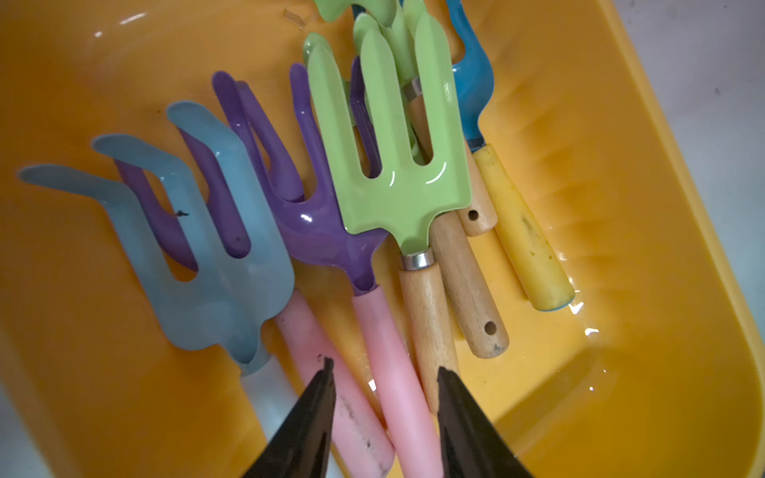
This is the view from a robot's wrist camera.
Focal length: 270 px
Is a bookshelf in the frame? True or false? False.
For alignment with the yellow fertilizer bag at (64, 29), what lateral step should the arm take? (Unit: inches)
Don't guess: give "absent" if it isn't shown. absent
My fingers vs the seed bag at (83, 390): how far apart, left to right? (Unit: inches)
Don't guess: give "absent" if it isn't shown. absent
Where in the image do you see a purple rake, and how far from the camera (in inches)? Don't guess: give "absent" if it isn't shown. (323, 232), 5.5 inches
What lateral offset separates the light blue rake at (224, 269) from the gripper's fingertips? (Unit: inches)
Don't guess: give "absent" if it isn't shown. Estimate: 2.9 inches left.
Is there a green fork in this image? True or false? True.
